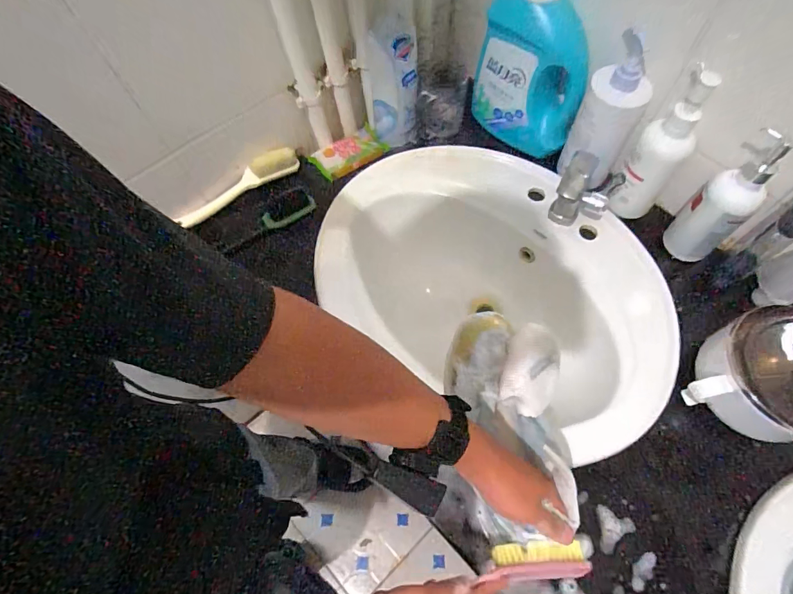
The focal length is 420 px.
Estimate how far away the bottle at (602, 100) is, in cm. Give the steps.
Edge pixels: (627, 29), (562, 175)
Actual size ≈ 22.8 cm
Size in pixels = √((627 - 562)² + (175 - 29)²) = 160 px
Distance = focal length · actual size / size in pixels = 420 · 22.8 / 160 = 59.9 cm
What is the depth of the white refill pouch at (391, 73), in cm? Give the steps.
Edge pixels: (389, 15), (396, 148)
Actual size ≈ 20.7 cm
Size in pixels = √((396 - 389)² + (148 - 15)²) = 133 px
Distance = focal length · actual size / size in pixels = 420 · 20.7 / 133 = 65.4 cm
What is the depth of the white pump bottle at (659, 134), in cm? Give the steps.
Edge pixels: (717, 73), (613, 213)
Actual size ≈ 23.7 cm
Size in pixels = √((717 - 613)² + (213 - 73)²) = 174 px
Distance = focal length · actual size / size in pixels = 420 · 23.7 / 174 = 57.2 cm
